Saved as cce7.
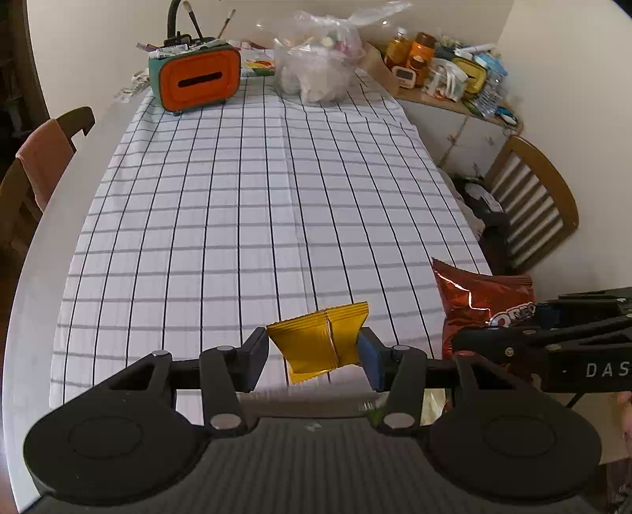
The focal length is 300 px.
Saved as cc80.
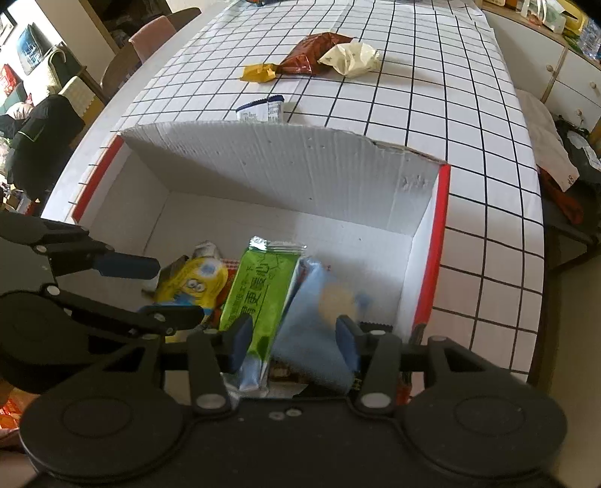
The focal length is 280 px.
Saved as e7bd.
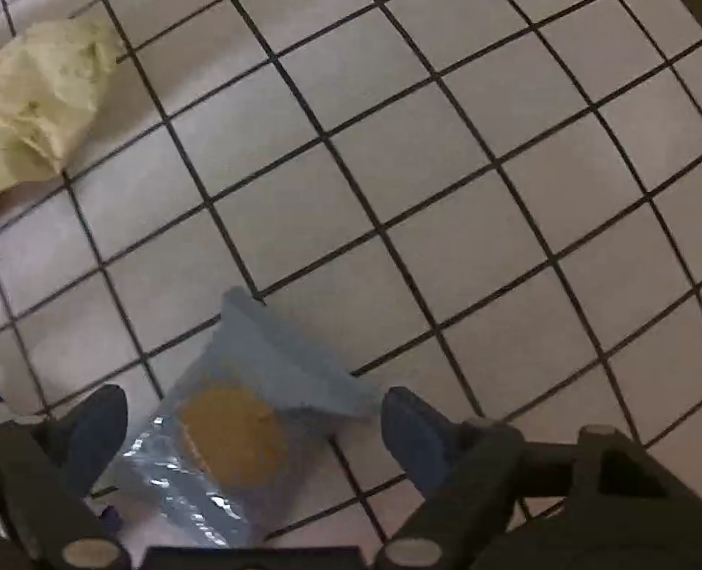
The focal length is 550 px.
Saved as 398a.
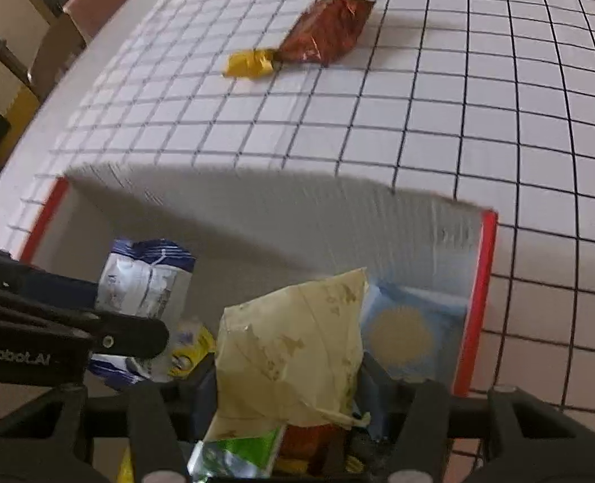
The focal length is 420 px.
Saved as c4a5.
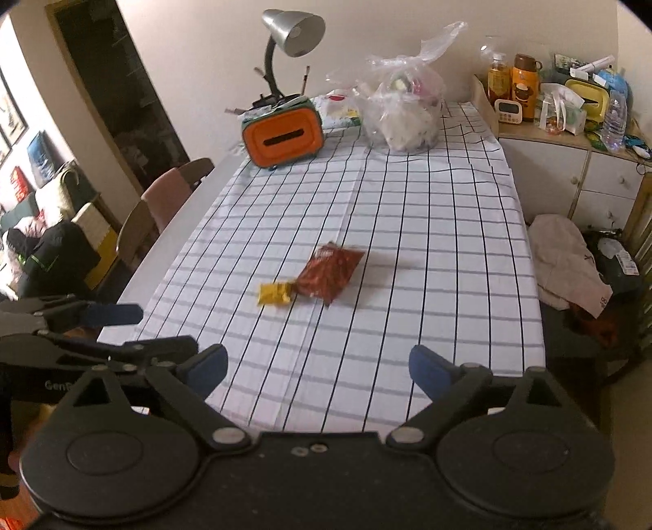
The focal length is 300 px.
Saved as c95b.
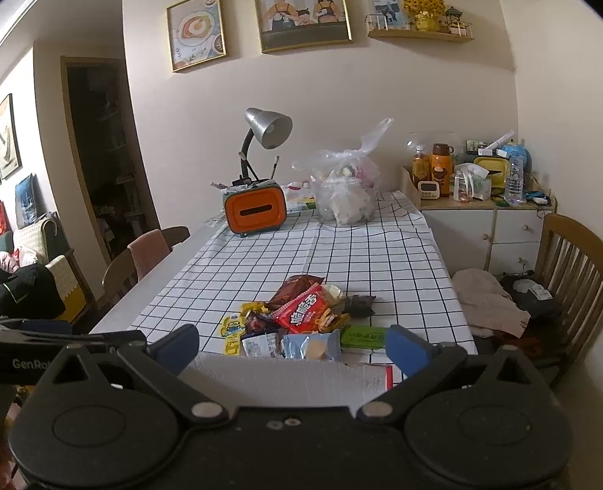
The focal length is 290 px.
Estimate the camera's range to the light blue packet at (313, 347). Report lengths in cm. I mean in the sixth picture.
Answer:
40.2 centimetres
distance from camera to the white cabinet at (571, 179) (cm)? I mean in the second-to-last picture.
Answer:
59.8 centimetres
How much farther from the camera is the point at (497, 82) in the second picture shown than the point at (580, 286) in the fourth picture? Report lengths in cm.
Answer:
5.6 centimetres
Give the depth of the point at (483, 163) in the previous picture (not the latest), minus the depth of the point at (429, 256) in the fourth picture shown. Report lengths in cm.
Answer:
34.7 centimetres
